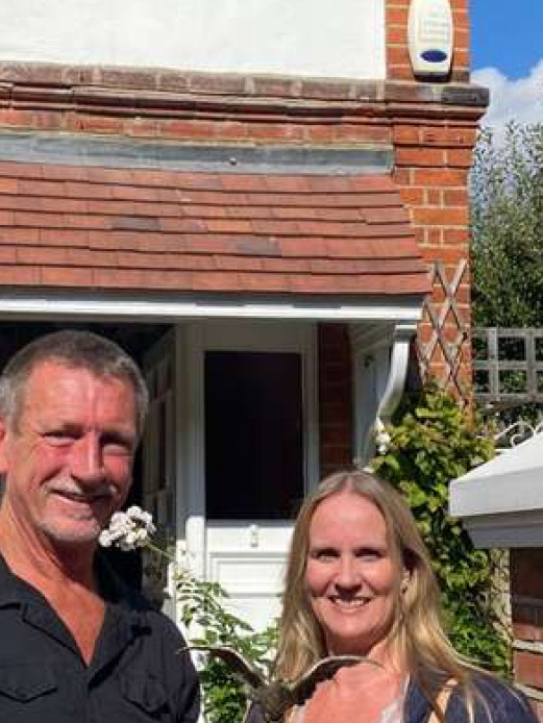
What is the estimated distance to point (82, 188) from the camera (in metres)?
5.62

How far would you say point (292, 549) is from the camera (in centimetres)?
208

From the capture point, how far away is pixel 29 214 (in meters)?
5.39

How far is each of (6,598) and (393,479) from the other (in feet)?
13.5

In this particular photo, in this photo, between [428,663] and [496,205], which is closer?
[428,663]

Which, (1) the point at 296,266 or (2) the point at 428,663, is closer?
(2) the point at 428,663

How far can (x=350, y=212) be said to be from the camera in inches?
226

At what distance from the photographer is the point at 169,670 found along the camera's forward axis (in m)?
1.82

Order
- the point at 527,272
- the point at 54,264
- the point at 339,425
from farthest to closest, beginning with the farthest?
1. the point at 527,272
2. the point at 339,425
3. the point at 54,264

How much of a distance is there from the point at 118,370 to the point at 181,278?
3454 millimetres

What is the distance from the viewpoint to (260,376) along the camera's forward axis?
6.19m

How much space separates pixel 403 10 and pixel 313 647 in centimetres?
480

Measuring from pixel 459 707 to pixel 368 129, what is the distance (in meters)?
4.71

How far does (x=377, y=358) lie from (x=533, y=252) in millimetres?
8485

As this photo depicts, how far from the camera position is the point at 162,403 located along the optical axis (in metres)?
6.51

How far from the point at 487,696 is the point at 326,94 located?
15.4 feet

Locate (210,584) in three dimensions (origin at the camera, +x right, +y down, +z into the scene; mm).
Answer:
(-283, 1032, 5290)

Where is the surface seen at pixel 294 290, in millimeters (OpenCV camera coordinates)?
(102, -322, 5292)

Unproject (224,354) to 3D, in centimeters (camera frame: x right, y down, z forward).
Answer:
(-25, -3, 616)

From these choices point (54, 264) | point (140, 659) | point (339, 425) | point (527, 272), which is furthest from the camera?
point (527, 272)

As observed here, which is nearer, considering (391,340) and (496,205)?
(391,340)

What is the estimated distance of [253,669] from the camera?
66.7 inches

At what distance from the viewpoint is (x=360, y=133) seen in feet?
20.0
